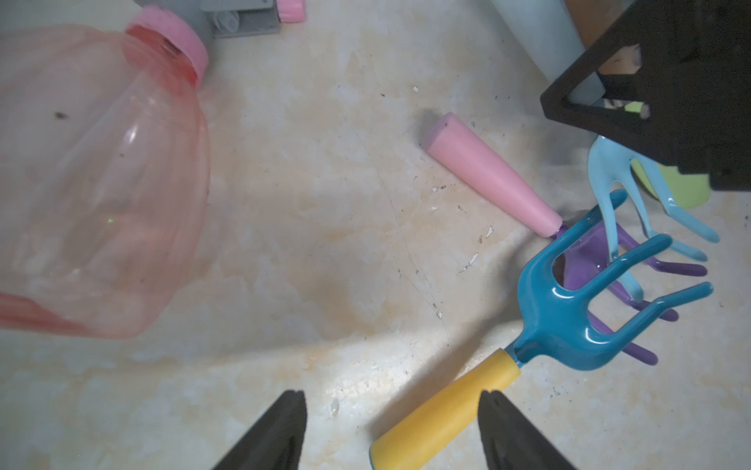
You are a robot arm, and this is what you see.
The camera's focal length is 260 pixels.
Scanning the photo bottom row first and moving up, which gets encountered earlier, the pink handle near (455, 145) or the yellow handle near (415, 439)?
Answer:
The yellow handle.
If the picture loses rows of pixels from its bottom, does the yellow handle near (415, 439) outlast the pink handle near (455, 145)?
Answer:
No.
